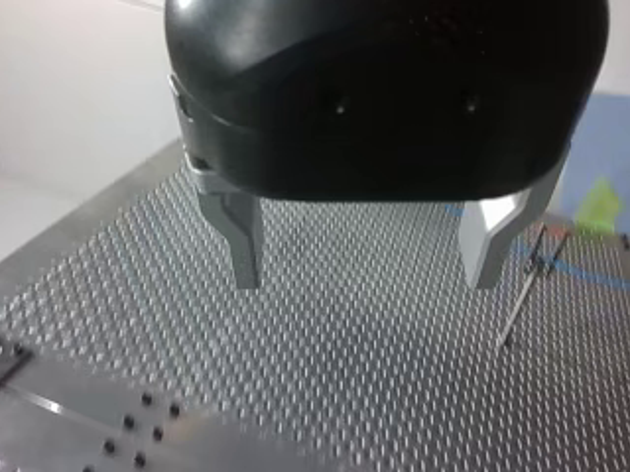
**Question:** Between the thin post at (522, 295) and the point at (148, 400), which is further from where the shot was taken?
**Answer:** thin post at (522, 295)

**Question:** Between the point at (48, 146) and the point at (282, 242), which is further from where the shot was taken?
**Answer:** point at (48, 146)

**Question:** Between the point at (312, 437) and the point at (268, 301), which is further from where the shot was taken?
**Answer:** point at (268, 301)

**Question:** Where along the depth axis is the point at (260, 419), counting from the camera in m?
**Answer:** 0.58

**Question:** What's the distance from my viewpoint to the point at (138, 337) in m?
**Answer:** 0.64

